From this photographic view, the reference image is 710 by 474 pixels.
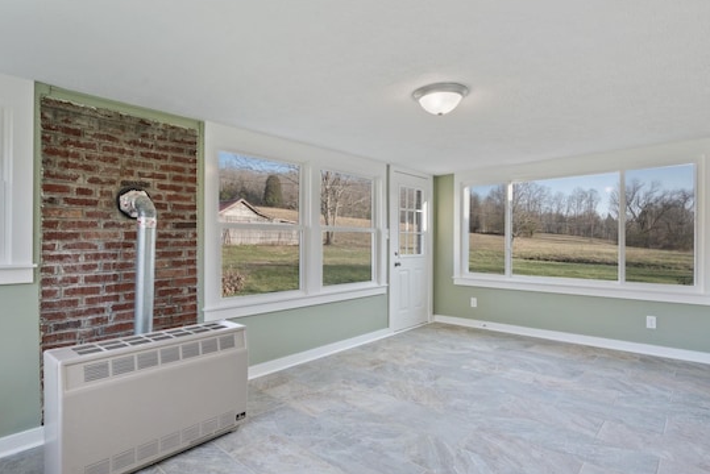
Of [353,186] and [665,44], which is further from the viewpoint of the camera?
[353,186]

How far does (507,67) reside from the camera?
2281 millimetres

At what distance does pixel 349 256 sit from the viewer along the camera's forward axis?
4.89 m

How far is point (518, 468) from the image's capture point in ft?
7.22

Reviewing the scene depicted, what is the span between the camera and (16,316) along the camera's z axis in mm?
2550

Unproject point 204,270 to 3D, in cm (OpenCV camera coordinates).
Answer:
(-125, 28, 342)

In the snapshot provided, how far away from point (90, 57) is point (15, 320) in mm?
1641

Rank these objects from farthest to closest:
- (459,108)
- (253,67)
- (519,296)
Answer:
(519,296)
(459,108)
(253,67)

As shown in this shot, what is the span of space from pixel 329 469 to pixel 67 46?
2.65 metres

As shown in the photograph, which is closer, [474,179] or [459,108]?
[459,108]

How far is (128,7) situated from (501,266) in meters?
4.95

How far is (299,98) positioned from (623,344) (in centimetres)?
428

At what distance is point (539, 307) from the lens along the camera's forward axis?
498cm

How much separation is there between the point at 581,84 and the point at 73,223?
3.44 m

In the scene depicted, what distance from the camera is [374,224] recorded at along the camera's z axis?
203 inches

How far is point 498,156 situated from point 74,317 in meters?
4.27

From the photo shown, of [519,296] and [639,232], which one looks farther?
[519,296]

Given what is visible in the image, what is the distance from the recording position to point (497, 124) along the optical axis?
3.39 metres

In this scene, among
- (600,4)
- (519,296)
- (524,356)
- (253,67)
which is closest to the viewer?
(600,4)

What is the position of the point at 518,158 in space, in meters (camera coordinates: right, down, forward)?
(1.97, -0.94, 4.76)

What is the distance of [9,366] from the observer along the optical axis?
8.31 feet

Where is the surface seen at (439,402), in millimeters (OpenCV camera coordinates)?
(659, 1283, 3088)

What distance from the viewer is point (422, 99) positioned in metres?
2.62
